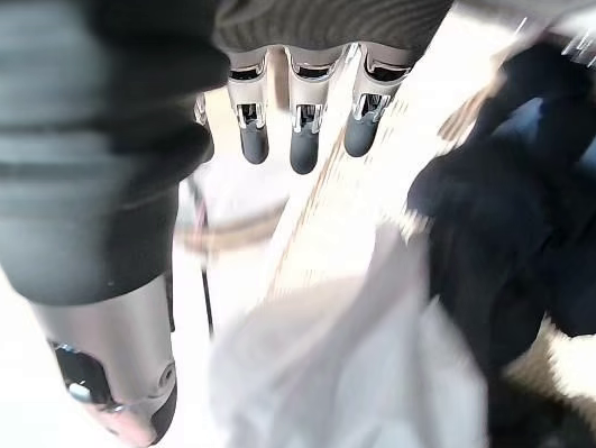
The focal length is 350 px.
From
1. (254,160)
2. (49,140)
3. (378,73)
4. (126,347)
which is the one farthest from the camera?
(254,160)

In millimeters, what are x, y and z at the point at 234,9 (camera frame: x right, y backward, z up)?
(-13, -76, 44)

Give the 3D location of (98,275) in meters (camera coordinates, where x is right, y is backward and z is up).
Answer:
(-0.037, -0.062, -0.009)

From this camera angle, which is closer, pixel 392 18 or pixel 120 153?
pixel 120 153

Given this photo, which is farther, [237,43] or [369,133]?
[369,133]

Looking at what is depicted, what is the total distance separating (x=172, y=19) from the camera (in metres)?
0.051

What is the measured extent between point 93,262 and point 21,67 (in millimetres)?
32

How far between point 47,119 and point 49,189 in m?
0.011

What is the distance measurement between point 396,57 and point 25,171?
112mm

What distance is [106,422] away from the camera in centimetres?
8.7

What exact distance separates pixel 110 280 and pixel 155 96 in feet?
0.113

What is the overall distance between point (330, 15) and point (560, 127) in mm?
176

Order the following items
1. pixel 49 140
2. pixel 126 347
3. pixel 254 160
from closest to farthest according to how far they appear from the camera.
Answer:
pixel 49 140
pixel 126 347
pixel 254 160

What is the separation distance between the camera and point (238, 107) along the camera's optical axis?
165mm

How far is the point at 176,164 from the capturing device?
0.060 metres

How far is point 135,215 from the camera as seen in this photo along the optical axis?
61 millimetres

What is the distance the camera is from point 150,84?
0.052 metres

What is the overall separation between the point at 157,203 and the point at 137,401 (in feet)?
0.186

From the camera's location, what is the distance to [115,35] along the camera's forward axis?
4.5 centimetres

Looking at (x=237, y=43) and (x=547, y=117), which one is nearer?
(x=237, y=43)

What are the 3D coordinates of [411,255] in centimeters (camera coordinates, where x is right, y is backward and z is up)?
(5.9, -19.3, -1.7)

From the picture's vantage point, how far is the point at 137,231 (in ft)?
0.205

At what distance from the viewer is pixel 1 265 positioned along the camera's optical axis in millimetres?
60
